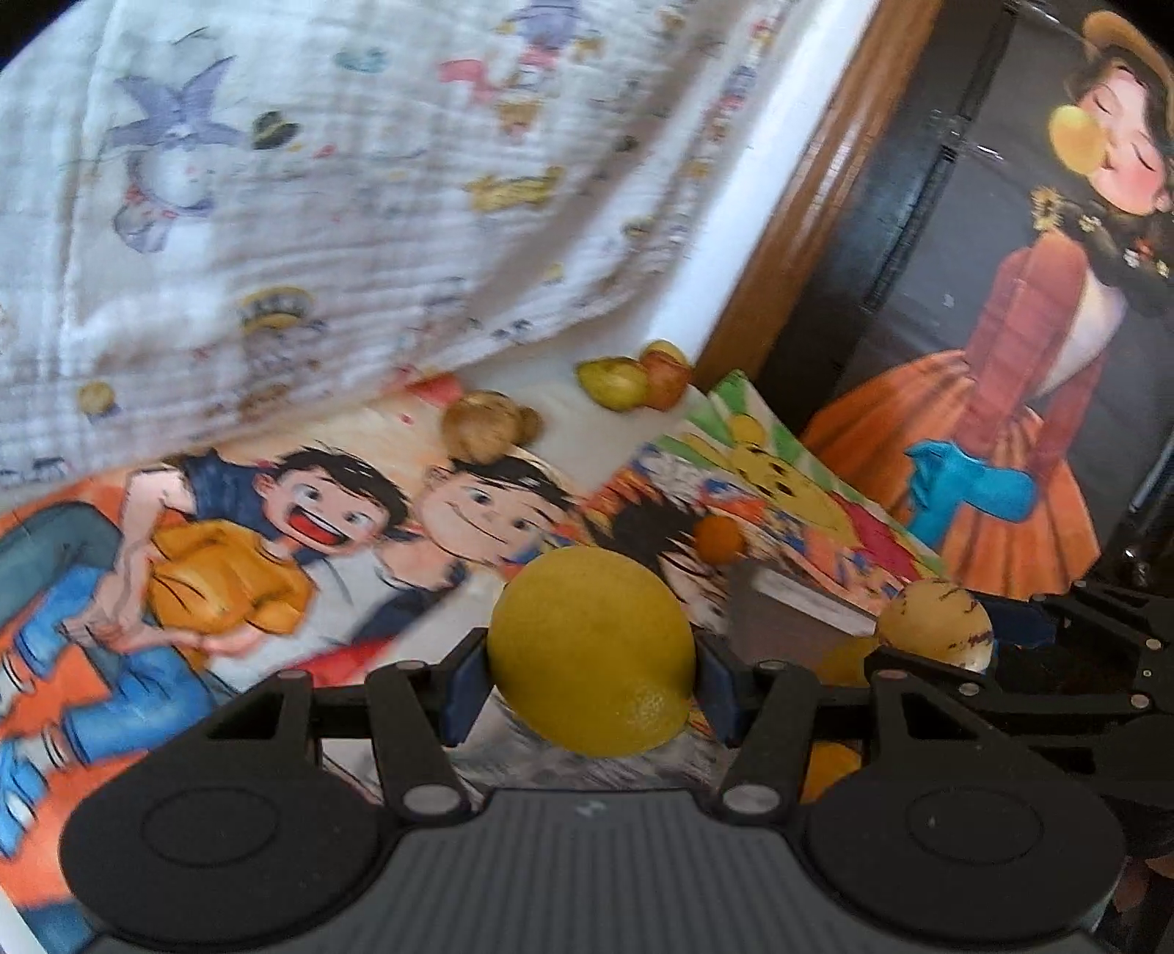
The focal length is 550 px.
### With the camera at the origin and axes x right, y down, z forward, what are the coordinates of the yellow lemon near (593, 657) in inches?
0.0, 1.3, 4.7

